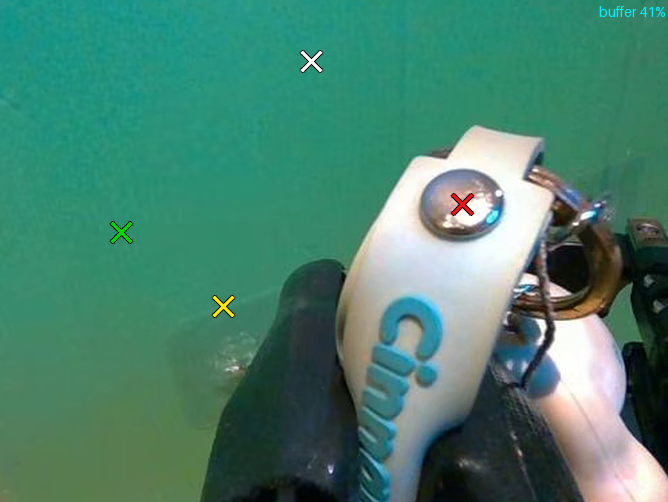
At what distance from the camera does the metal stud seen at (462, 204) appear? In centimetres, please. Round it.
around 6 centimeters
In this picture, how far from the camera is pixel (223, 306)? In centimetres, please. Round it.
around 21 centimeters
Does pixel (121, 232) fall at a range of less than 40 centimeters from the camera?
yes
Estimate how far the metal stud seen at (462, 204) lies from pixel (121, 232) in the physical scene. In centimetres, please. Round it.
around 14 centimeters
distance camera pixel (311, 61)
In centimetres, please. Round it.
around 18 centimeters
